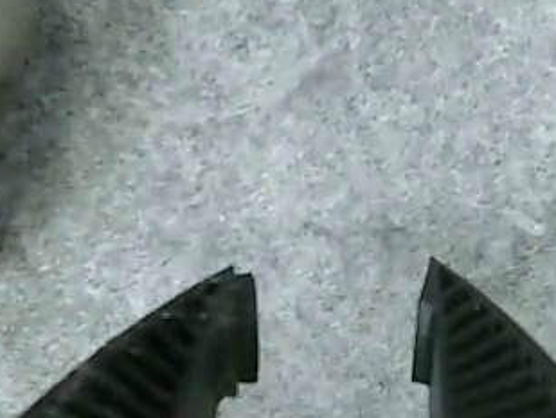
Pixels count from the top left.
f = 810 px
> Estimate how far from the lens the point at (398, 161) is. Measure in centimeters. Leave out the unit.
17.0
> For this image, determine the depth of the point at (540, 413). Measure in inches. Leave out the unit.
3.9
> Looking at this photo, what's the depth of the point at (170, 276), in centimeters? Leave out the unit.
17.8
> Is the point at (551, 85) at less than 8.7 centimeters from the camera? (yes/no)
No.
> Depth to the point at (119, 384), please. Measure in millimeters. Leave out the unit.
106
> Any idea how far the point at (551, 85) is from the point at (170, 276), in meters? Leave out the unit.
0.090
